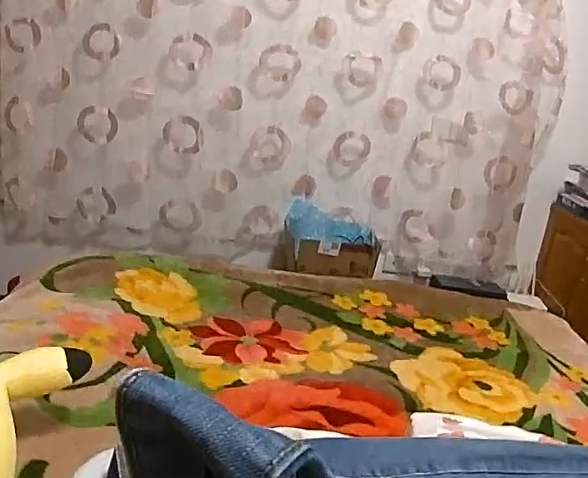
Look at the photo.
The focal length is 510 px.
**Question:** Estimate depth: the point at 217,241. Report lengths in feet. Return JSON.
**Answer:** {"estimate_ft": 6.4}

**Question:** Determine whether the point at 1,318 or the point at 562,163 is closer to the camera. Return JSON.
**Answer:** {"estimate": "point at 1,318"}

**Question:** how far away is the point at 152,94 from the point at 231,242
Report lengths in feet. Return JSON.
**Answer:** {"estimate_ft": 2.1}

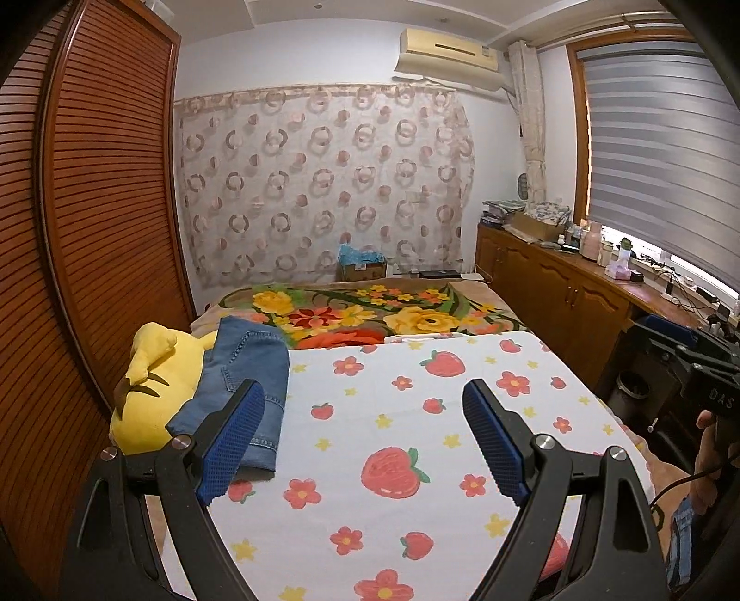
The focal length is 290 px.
**Question:** Estimate depth: the point at 443,289. Report lengths in feet. Return JSON.
**Answer:** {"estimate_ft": 4.9}

**Question:** Determine whether the point at 475,534 or the point at 317,231 is closer to the camera. Return JSON.
**Answer:** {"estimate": "point at 475,534"}

**Question:** how far away is the point at 443,289 from the point at 369,170
Report lengths in feet. Return JSON.
**Answer:** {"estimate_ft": 3.4}

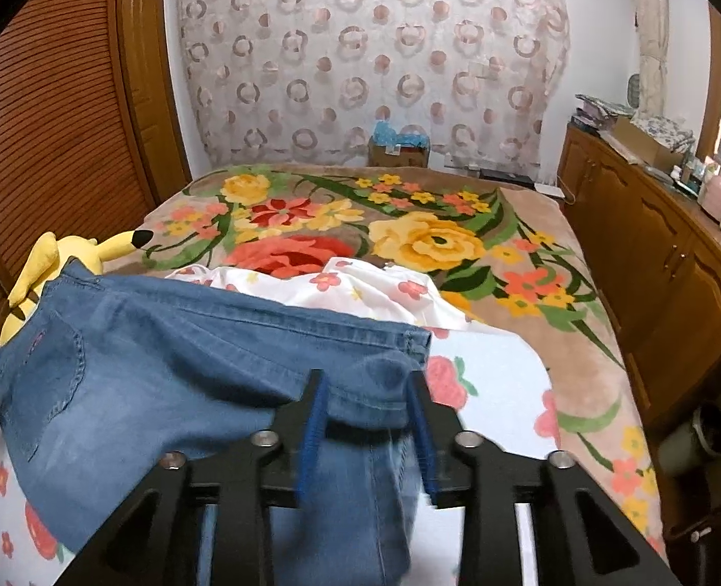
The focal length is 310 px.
**Question:** Estimate depth: the point at 535,51. Report lengths in feet. Return JSON.
**Answer:** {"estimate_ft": 3.7}

**Question:** Determine whether the point at 582,287 or the point at 496,454 is closer to the camera. Return JSON.
**Answer:** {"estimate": "point at 496,454"}

**Question:** how far away is the point at 582,287 from the point at 559,230
Report lengths in feet. Return JSON.
**Answer:** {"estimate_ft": 1.1}

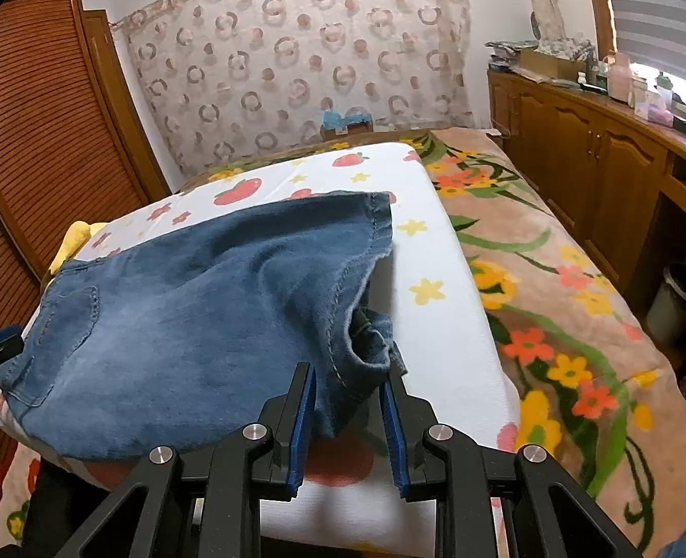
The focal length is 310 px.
**Question:** Estimate depth: the point at 193,268. Report lengths in feet. Return JSON.
**Answer:** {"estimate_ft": 0.9}

**Question:** Determine whether the point at 439,454 or the point at 232,403 is closer to the camera. Return JSON.
**Answer:** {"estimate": "point at 439,454"}

**Question:** how far away is the point at 439,454 from the point at 232,403
Report lengths in feet. Return JSON.
**Answer:** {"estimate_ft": 0.4}

